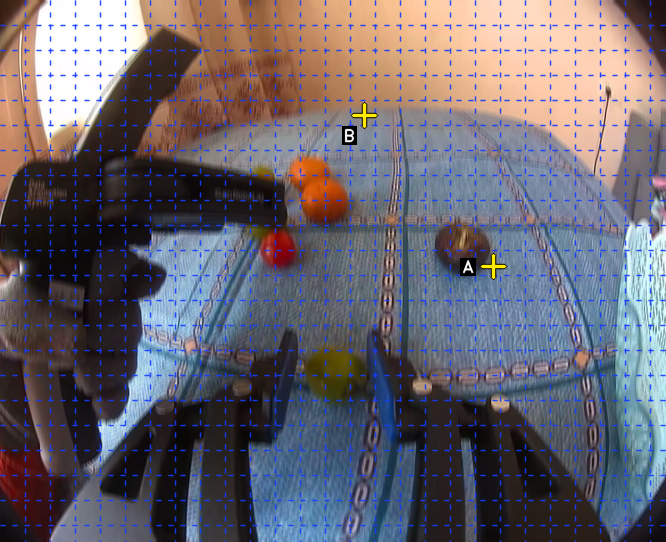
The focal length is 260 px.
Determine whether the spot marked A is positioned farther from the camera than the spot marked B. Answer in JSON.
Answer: {"result": false}
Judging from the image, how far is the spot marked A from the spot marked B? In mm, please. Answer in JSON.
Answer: {"result_mm": 407}
